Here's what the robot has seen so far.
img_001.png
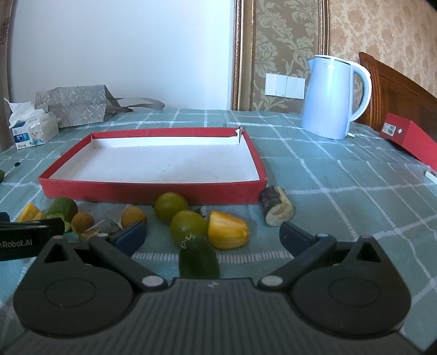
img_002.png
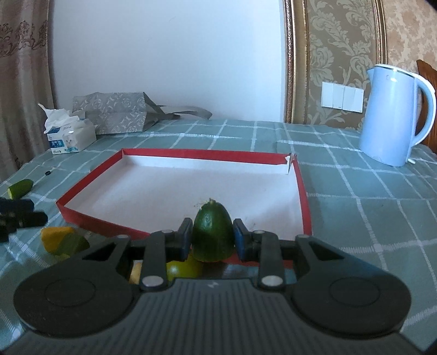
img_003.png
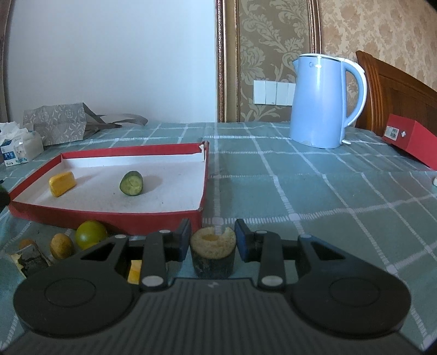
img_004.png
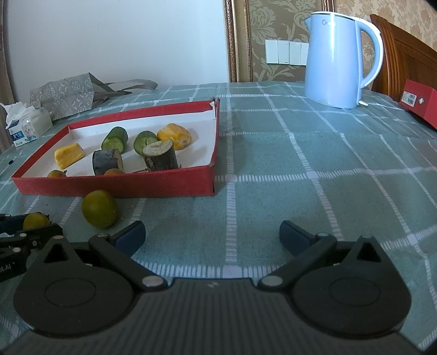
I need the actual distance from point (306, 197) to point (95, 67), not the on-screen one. 93.2 cm.
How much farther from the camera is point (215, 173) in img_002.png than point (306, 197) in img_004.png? 15.4 cm.
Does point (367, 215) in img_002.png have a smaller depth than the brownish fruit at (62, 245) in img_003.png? Nope.
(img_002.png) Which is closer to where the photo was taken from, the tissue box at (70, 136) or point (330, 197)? Point (330, 197).
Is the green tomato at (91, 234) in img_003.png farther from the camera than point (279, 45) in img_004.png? Nope.
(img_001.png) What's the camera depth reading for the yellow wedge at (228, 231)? 17.5 cm.
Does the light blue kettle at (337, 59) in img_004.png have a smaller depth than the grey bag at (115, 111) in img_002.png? Yep.
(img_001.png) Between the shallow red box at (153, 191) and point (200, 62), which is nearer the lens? The shallow red box at (153, 191).
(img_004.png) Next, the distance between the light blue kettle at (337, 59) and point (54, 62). 113.3 cm.
